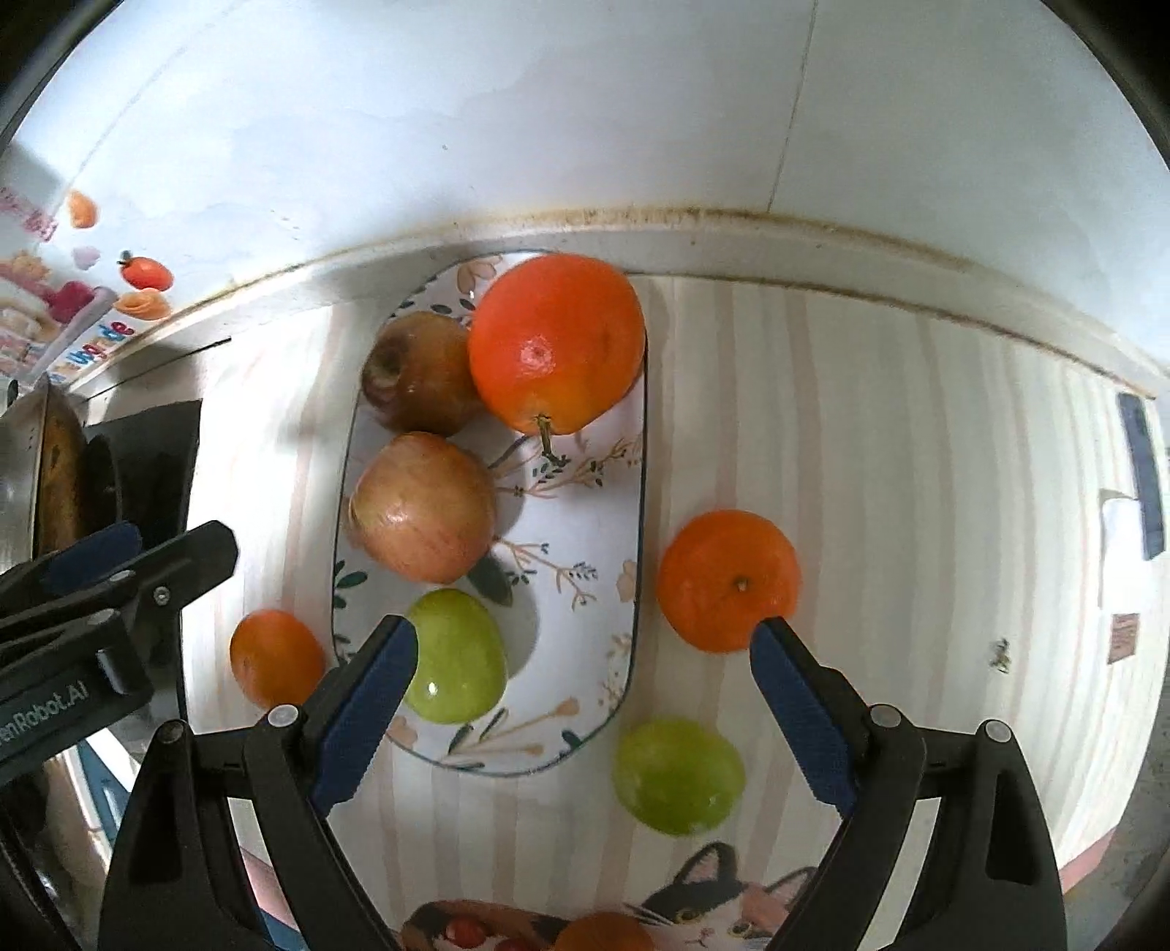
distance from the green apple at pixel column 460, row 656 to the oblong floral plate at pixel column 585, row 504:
9 cm
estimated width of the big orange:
8 cm
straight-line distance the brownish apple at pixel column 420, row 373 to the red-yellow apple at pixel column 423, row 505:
6 cm
